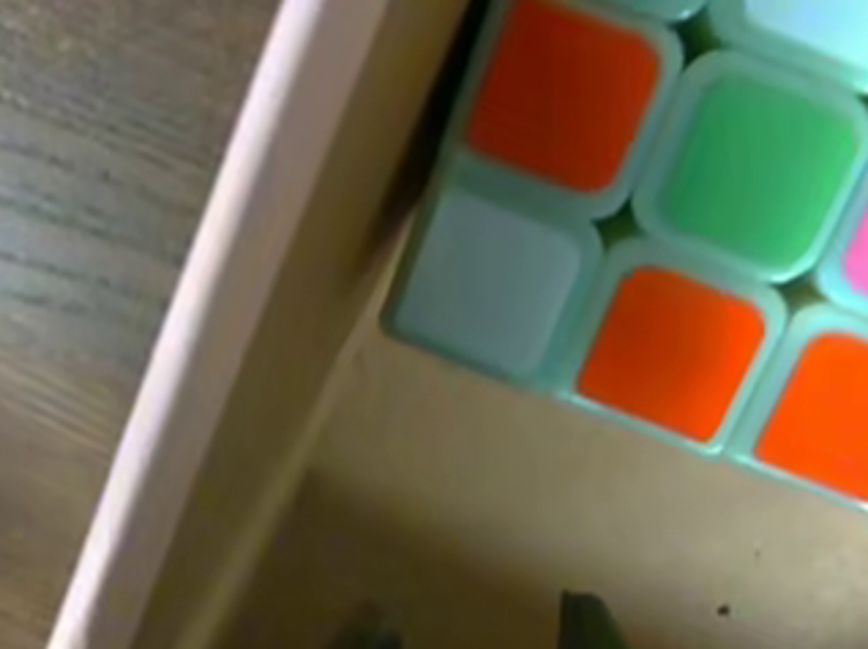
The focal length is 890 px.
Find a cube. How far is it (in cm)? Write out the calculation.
Location: (765, 134)
Edges: (660, 127), (846, 200)
Apparent size = √((846 − 660)² + (200 − 127)²) = 200 px
Real size ≈ 1.8 cm
Depth = focal length × real size ÷ apparent size = 890 × 1.8 ÷ 200 = 8.0 cm
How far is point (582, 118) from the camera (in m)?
0.083
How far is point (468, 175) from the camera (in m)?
0.085
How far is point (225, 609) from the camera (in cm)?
16.6
